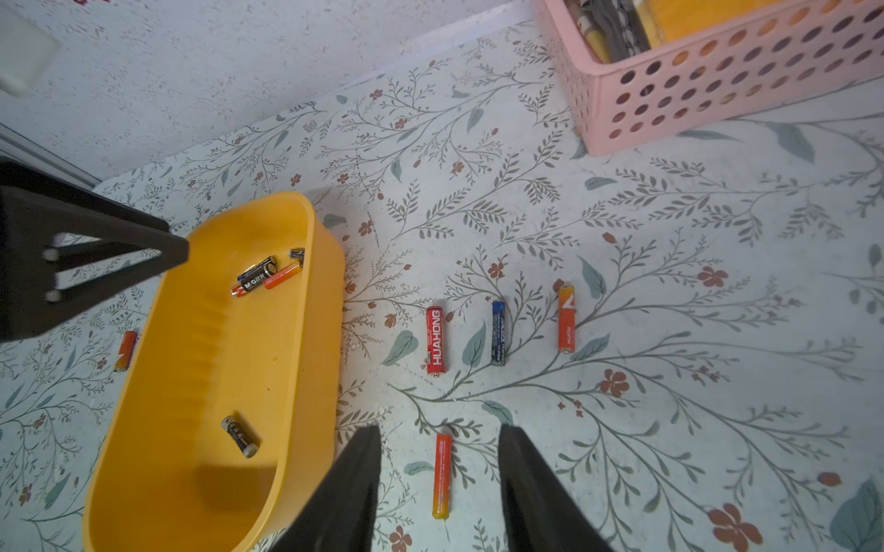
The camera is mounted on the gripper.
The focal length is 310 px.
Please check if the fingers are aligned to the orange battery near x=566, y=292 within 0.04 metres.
no
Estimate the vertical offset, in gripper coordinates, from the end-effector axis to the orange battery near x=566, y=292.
down by 21 millimetres
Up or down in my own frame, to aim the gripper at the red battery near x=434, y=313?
down
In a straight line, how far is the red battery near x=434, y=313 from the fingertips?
145 millimetres
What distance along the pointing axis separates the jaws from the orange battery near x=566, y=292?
125 millimetres
